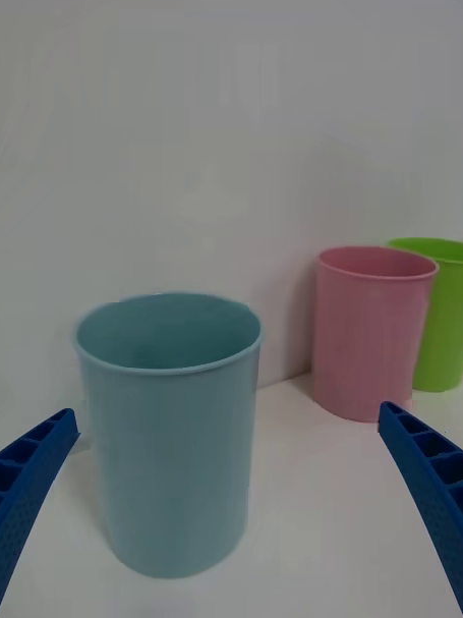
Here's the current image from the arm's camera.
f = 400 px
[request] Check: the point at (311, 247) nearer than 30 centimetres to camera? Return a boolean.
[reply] false
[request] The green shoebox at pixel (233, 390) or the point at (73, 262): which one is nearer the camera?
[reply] I can't find the green shoebox in this picture.
